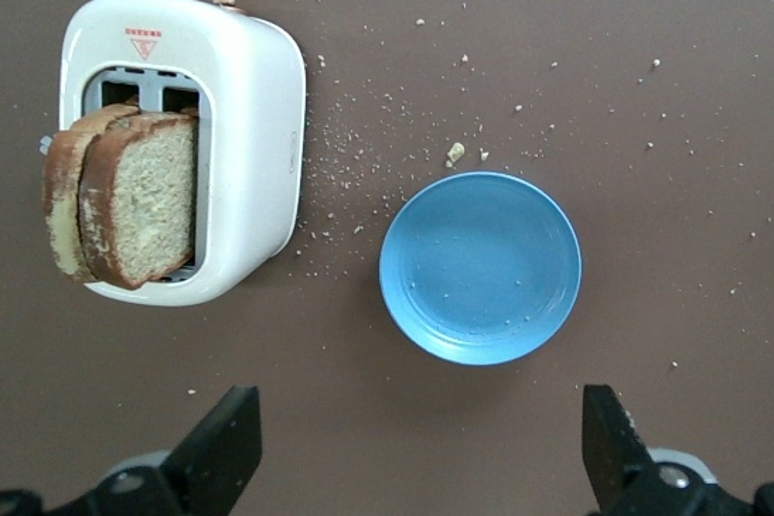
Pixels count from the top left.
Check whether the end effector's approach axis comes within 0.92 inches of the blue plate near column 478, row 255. No.
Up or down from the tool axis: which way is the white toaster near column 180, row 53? Up.
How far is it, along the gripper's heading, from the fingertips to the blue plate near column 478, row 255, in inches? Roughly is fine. ~15 inches.
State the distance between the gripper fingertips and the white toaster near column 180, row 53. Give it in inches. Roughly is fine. ~12 inches.
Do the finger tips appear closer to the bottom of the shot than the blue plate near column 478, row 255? Yes.
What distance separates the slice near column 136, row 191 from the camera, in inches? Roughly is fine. ~13 inches.
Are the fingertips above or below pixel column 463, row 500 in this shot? Above.
